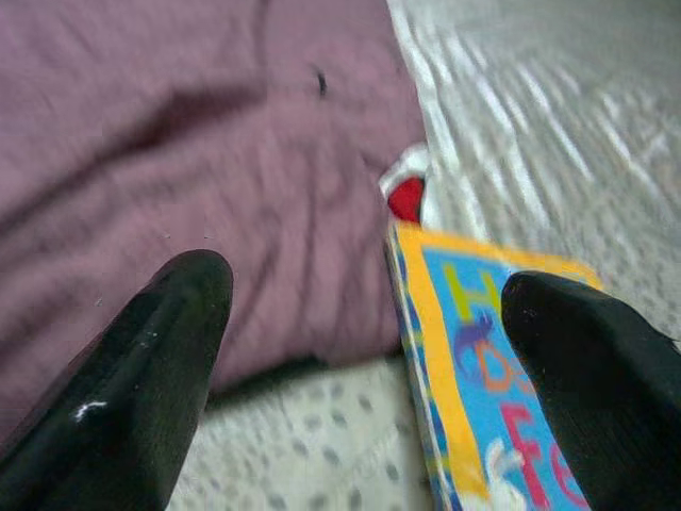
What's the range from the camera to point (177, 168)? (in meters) The depth is 0.173 meters.
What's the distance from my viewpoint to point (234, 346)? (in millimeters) 167 millimeters from the camera.
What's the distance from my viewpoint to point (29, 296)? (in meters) That's 0.127 meters.
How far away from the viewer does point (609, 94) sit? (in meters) Around 0.576 meters.
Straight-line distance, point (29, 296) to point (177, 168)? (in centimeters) Close to 7.0 centimeters.
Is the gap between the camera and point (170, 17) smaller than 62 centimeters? yes
